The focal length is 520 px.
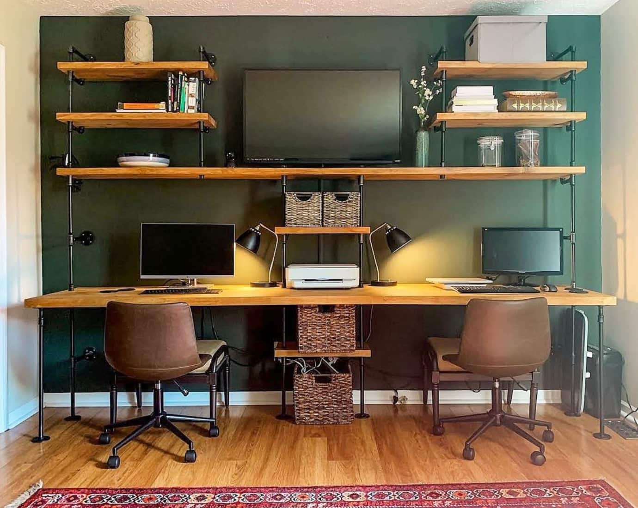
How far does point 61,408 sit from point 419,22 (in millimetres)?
3390

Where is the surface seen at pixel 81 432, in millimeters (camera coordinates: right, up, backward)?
(-1339, -1008, -2949)

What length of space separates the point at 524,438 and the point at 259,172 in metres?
2.07

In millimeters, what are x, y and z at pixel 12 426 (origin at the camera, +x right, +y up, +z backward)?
(-1770, -994, -3023)

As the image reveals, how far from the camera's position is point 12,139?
3.07 metres

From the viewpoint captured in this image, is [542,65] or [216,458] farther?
[542,65]

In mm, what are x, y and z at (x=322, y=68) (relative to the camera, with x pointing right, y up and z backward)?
(25, 1196, -3377)

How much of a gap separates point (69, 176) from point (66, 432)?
1515 millimetres

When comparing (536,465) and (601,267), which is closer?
(536,465)

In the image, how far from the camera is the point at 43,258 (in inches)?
134

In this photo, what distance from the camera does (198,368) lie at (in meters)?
2.72

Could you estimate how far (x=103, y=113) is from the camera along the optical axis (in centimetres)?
306

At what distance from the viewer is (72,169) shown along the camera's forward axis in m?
3.08

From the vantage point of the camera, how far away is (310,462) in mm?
2535

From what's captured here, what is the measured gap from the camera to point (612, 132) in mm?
3287

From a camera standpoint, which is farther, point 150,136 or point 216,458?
point 150,136

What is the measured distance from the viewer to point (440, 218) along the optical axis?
11.2ft

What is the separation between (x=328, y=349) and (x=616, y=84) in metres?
2.41

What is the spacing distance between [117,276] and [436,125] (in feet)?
7.39

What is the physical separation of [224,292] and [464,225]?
1.60 metres

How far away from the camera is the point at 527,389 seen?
3.42m
